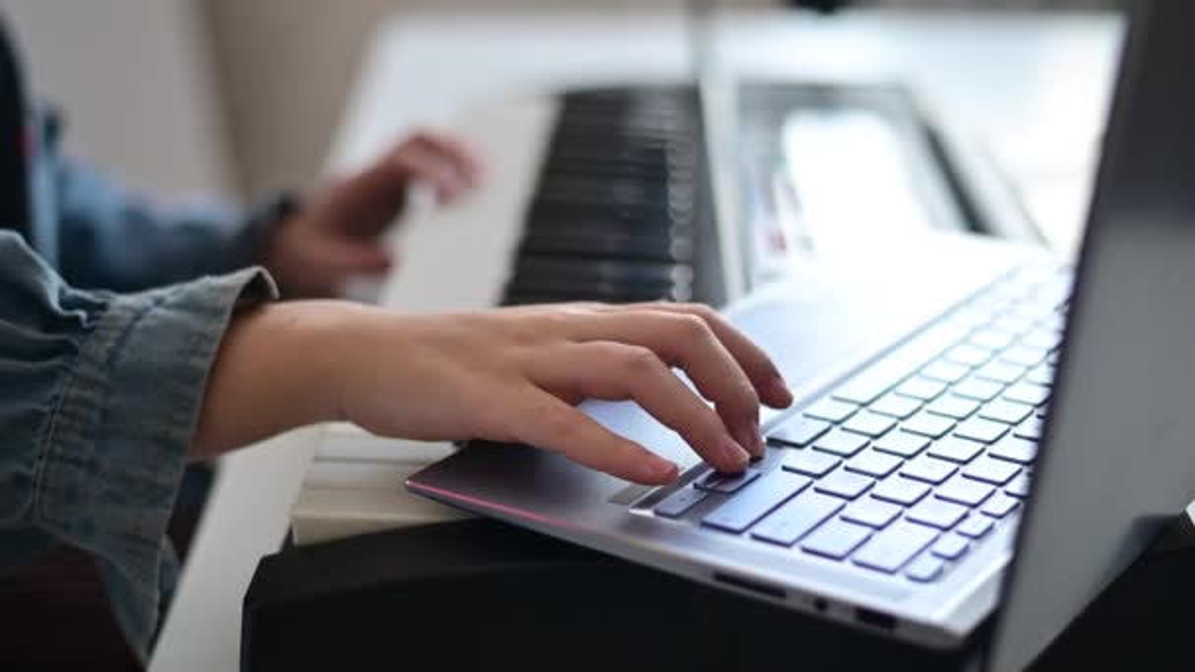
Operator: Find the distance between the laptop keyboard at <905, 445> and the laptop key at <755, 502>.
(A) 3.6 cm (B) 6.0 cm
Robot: B
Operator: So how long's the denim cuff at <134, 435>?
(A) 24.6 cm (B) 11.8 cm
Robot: B
